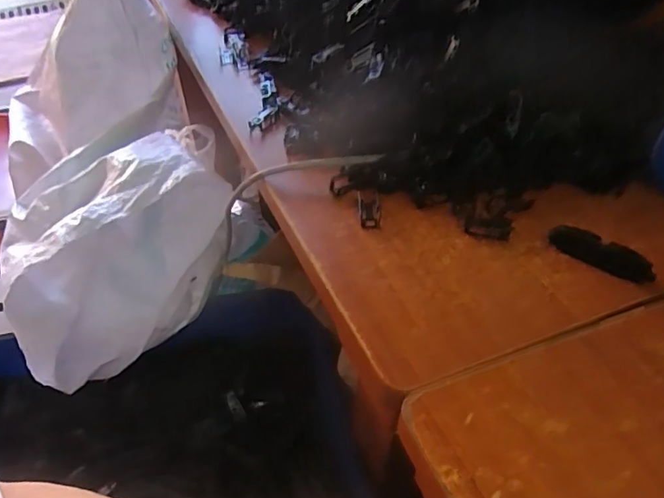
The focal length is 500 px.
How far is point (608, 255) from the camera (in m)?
0.41
